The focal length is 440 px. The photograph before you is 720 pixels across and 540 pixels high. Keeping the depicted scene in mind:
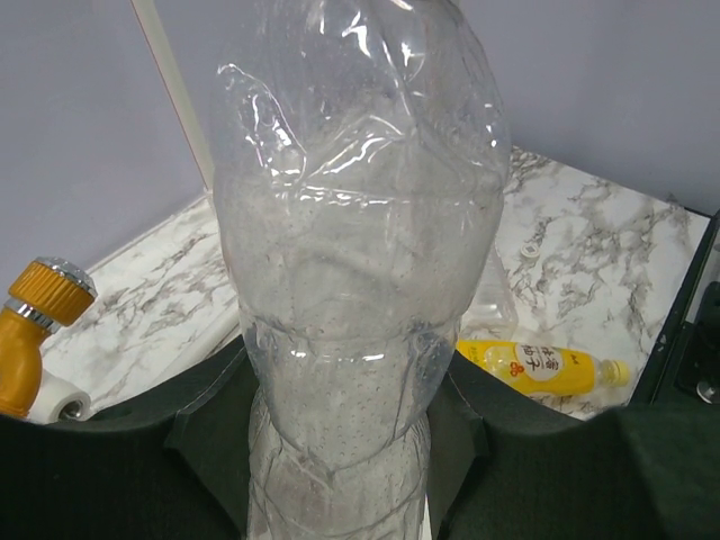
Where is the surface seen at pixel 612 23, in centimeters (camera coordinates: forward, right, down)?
(67.4, 38.5, -39.0)

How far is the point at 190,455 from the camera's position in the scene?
0.072 meters

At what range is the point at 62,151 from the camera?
0.573 metres

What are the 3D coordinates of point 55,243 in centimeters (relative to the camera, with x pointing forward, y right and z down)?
(62.1, -43.9, -4.5)

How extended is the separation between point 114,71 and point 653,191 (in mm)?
888

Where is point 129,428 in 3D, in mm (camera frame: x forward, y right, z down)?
(61, -33, 21)

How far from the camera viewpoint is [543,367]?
484 mm

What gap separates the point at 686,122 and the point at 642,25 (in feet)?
0.548

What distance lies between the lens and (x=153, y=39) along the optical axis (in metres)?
0.536

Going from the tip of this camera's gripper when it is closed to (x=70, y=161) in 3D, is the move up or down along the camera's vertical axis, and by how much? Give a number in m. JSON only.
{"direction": "up", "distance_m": 0.173}

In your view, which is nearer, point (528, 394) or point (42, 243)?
point (528, 394)

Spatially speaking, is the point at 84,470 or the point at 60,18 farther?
the point at 60,18

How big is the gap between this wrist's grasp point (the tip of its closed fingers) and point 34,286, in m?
0.199

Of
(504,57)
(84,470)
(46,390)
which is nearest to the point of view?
(84,470)

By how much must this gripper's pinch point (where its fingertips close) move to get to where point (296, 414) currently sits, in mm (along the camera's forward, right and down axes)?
(-54, -8, 11)

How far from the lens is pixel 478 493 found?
0.062 m

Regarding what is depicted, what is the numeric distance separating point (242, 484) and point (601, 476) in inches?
3.43

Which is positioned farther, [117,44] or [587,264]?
[587,264]

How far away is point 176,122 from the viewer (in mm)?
685

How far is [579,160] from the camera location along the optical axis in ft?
2.747

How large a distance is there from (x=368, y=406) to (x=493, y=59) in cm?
88.0

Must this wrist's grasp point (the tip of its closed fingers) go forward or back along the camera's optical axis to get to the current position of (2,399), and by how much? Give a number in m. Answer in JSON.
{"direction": "forward", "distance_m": 0.071}

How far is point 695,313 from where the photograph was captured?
591 millimetres

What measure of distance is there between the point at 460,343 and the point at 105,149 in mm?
552

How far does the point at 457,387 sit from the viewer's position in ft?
0.296

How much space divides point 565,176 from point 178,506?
0.850 metres

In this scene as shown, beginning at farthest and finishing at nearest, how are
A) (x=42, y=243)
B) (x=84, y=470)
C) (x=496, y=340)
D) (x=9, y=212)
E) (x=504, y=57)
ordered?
1. (x=504, y=57)
2. (x=42, y=243)
3. (x=9, y=212)
4. (x=496, y=340)
5. (x=84, y=470)
